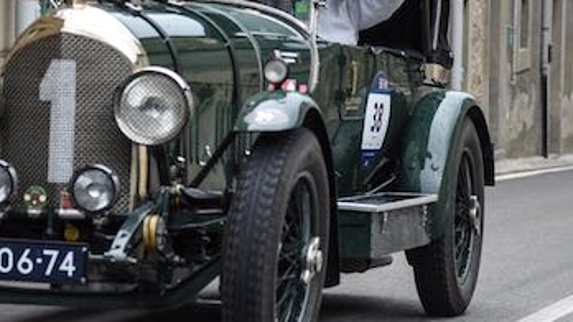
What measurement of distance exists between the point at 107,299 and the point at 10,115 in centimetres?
94

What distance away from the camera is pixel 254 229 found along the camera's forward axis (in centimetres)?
787

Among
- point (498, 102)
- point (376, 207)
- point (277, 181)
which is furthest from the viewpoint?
point (498, 102)

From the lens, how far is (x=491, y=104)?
117 ft

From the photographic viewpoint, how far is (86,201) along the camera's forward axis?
27.0 ft

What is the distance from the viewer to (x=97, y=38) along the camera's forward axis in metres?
8.41

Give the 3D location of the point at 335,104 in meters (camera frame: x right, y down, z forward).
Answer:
(0.21, -0.25, 9.90)

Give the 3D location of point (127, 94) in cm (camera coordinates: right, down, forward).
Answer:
(-58, -24, 827)

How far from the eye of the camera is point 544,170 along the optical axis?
98.0 feet

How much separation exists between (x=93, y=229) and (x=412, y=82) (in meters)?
3.14

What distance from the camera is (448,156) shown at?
1051 cm

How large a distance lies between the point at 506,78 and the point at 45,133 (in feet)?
92.5

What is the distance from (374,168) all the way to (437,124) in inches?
14.8

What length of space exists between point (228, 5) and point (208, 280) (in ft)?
6.58

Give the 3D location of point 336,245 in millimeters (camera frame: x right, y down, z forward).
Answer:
(196, 332, 8867)

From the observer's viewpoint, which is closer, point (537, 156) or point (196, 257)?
point (196, 257)

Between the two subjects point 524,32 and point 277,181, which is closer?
point 277,181

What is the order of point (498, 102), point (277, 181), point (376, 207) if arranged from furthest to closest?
point (498, 102) → point (376, 207) → point (277, 181)

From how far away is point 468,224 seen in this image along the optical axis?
11133 millimetres

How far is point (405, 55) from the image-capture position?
36.2ft

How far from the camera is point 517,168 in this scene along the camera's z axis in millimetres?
30933

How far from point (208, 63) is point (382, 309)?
8.04 ft

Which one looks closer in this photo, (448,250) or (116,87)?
(116,87)
